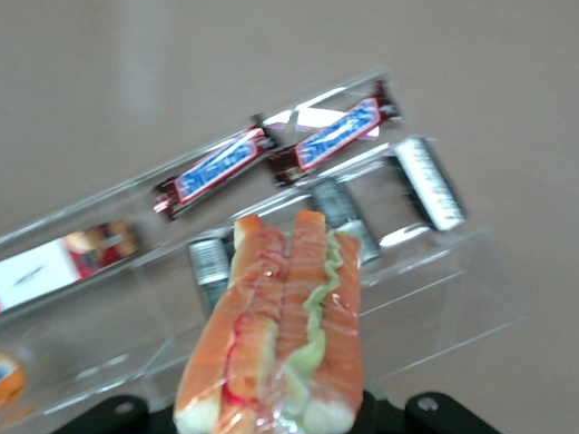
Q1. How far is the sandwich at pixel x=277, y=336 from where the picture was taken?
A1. Around 10.9 centimetres.

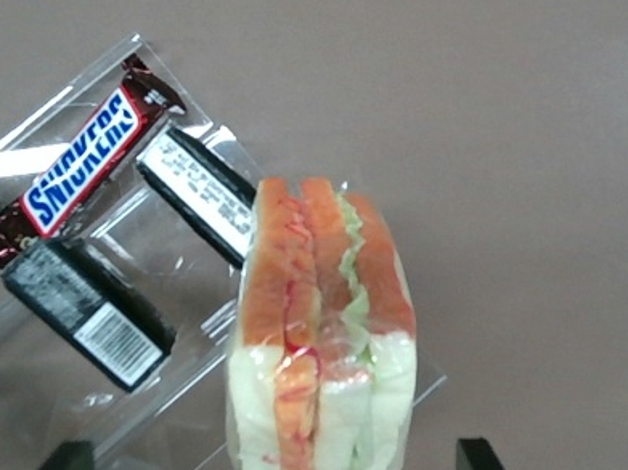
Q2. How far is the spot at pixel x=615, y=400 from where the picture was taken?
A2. Around 44.2 centimetres.

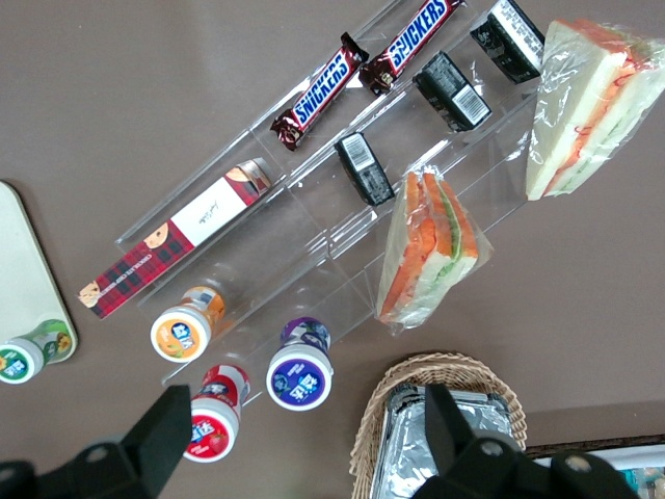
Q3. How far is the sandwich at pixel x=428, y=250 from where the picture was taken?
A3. Around 29.2 centimetres.

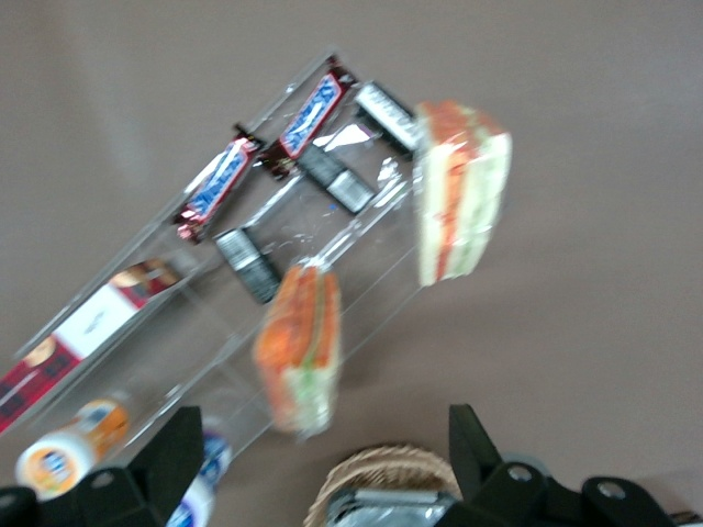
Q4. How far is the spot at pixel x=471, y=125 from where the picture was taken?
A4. Around 28.2 centimetres.

